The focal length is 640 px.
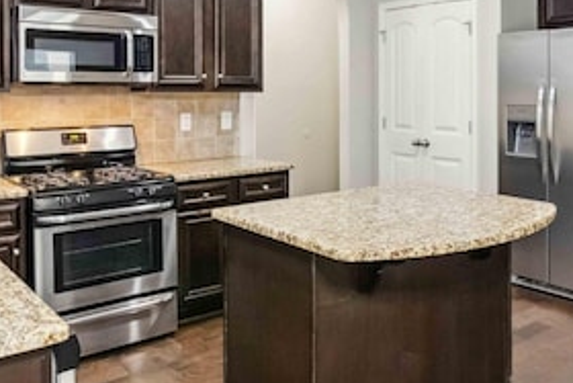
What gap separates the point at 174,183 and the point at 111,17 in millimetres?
1018

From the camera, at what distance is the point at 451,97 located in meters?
4.89

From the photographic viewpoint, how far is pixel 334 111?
272 inches

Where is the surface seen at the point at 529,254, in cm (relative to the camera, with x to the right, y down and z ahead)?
(171, 43, 450)

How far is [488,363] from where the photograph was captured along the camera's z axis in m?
2.88

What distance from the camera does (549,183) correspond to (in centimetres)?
423

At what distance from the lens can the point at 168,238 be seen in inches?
149

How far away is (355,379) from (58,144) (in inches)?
92.2

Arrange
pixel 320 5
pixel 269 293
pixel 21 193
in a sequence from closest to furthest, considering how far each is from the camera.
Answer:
pixel 269 293
pixel 21 193
pixel 320 5

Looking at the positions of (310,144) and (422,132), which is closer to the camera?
(422,132)

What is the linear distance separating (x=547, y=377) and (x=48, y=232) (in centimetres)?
256

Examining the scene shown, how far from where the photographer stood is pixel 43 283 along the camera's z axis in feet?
11.2

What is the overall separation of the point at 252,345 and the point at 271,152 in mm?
3849

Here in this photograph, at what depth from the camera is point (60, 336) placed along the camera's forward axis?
146cm

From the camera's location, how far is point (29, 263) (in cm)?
342

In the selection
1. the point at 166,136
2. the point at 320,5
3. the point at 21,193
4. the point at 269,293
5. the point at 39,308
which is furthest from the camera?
the point at 320,5

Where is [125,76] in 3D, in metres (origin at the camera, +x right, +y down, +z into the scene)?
(-0.93, -0.68, 3.78)

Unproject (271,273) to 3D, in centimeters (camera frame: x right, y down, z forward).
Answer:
(-5, 29, 247)

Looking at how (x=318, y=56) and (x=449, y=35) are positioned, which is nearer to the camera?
(x=449, y=35)

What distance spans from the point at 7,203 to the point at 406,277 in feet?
6.59

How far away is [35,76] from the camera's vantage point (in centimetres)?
350

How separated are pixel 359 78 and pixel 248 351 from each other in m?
3.29

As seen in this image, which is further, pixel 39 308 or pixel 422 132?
pixel 422 132
